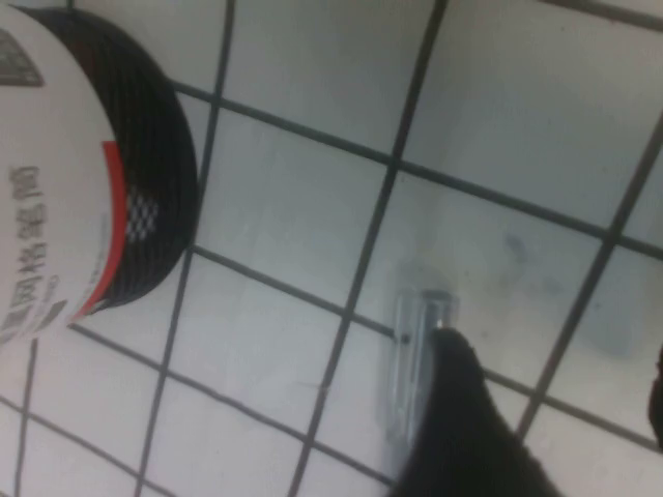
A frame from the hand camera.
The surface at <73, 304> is 41 millimeters above the tabletop.
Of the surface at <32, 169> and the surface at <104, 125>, the surface at <32, 169> is higher.
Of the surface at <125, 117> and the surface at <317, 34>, the surface at <125, 117> is higher.
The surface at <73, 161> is 43 millimeters above the tabletop.
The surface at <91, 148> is 37 millimeters above the tabletop.
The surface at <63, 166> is 46 millimeters above the tabletop.
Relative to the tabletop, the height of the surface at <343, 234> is 0 millimeters.
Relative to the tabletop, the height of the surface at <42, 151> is 50 millimeters.
